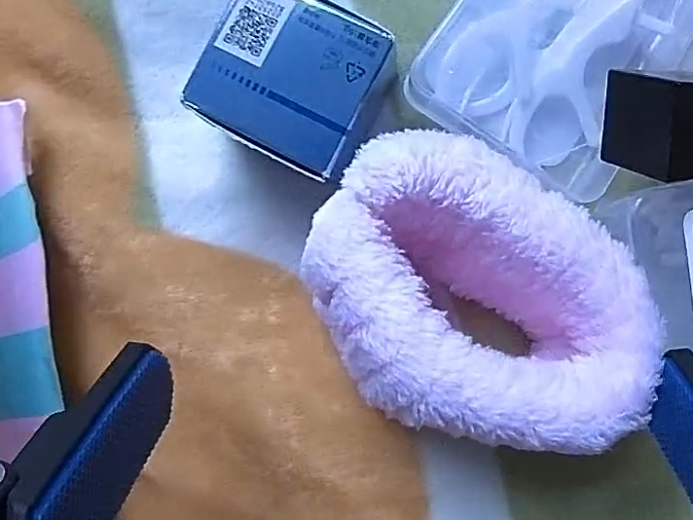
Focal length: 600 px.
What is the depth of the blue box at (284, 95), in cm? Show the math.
Physical span ≈ 3.5 cm
Edge pixels: (257, 151), (331, 1)
Span in the image = sqrt((331 - 257)^2 + (151 - 1)^2) = 167 px
Distance from the camera = focal length * physical span / span in the image = 600 * 3.5 / 167 = 12.6 cm
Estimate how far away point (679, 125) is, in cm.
10.8
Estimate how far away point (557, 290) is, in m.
0.108
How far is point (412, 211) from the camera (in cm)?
10.7
